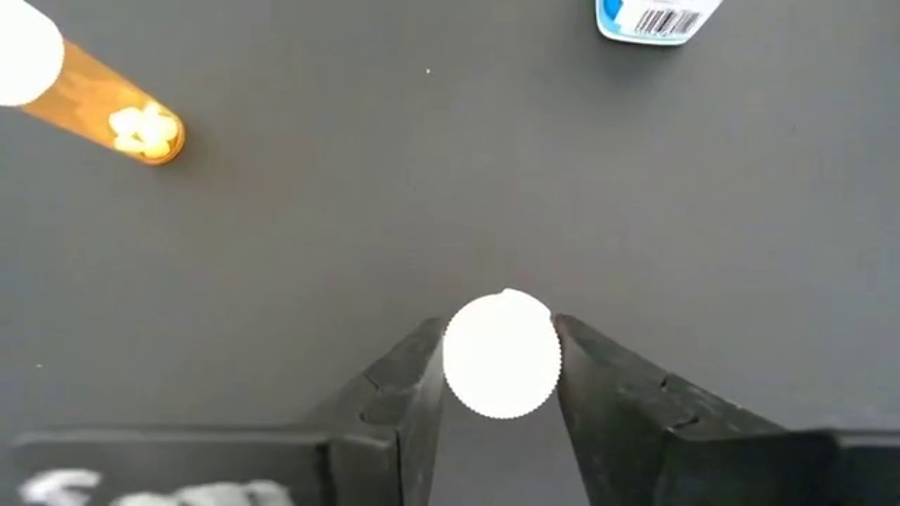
**Question:** Is the white cap at pixel (33, 49) found to the left or right of the white bottle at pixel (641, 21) in this wrist-cam image?
**Answer:** left

**Question:** moving the gripper 7 centimeters forward: do the fingertips end up past the white cap at pixel (33, 49)? Answer yes or no.
**Answer:** yes

